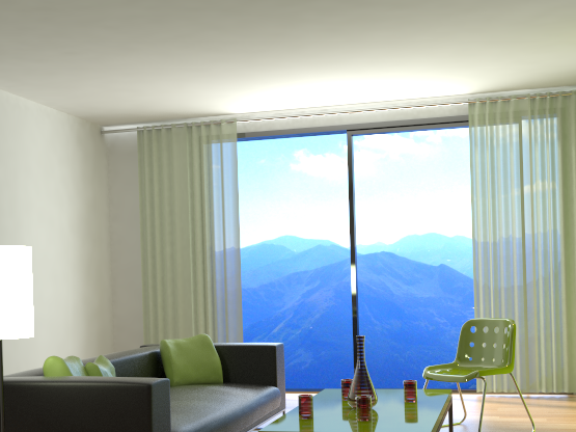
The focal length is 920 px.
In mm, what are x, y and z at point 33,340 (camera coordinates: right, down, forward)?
(-2112, 1027, 7488)

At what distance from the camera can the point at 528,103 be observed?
813 centimetres

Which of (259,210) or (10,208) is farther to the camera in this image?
(259,210)

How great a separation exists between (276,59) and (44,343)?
3.11 metres

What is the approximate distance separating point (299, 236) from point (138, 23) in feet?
30.7

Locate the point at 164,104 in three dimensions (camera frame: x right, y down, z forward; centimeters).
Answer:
(-109, -97, 811)

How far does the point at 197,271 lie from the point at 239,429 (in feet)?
12.0

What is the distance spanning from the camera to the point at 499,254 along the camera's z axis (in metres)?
8.15

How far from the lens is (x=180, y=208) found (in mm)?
8814

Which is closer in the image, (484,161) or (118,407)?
(118,407)

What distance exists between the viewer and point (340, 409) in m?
4.98

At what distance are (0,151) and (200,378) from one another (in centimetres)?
254

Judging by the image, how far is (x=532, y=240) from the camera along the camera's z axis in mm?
8041

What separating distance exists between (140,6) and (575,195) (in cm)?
437

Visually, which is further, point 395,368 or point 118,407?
point 395,368

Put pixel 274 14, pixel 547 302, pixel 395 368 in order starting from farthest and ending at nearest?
pixel 395 368
pixel 547 302
pixel 274 14

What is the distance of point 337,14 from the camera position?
18.4ft

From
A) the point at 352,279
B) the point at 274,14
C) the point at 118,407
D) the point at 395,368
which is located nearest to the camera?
the point at 118,407

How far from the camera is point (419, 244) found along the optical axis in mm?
14575

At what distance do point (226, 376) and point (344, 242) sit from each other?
8.54 meters

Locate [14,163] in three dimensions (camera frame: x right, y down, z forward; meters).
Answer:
(-2.21, -0.42, 7.37)

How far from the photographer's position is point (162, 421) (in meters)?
4.13

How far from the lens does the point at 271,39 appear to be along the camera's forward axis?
613 cm
